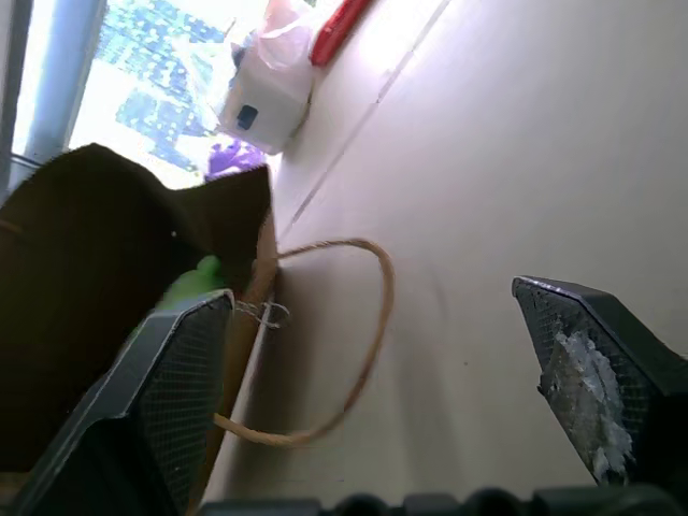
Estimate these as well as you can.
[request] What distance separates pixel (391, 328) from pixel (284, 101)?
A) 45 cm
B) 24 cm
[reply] A
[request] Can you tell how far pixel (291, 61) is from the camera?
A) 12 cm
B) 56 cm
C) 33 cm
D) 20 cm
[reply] B
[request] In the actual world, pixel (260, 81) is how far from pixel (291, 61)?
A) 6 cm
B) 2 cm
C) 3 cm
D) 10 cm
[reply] A
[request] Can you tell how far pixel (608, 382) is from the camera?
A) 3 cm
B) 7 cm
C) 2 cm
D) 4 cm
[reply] B
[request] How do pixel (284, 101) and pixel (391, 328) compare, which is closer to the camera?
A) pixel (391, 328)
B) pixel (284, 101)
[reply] A
